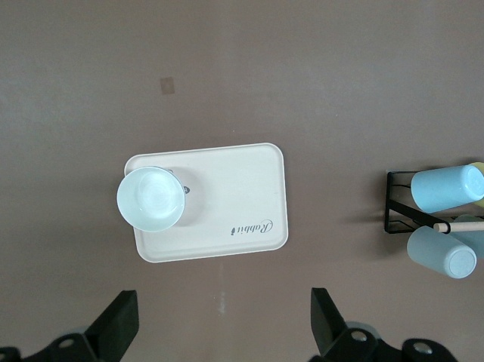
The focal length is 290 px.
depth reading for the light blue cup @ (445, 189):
18.1 inches
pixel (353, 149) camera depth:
23.1 inches
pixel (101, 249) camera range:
23.3 inches
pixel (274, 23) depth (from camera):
21.1 inches
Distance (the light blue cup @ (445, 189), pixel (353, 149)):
7.1 inches
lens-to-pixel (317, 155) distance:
23.0 inches
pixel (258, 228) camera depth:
23.6 inches
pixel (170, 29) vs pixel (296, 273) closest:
pixel (170, 29)
